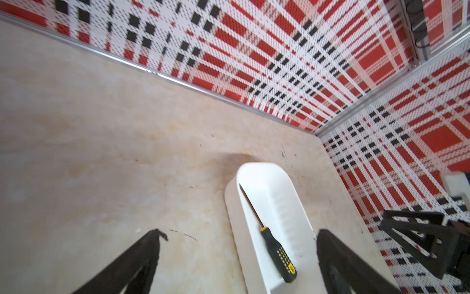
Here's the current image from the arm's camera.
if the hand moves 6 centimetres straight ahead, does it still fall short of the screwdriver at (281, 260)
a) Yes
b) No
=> a
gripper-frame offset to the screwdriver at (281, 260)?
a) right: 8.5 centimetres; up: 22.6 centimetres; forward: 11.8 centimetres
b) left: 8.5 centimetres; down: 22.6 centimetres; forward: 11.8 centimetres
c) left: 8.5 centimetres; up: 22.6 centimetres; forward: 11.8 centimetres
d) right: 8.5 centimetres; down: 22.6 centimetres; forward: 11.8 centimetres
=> d
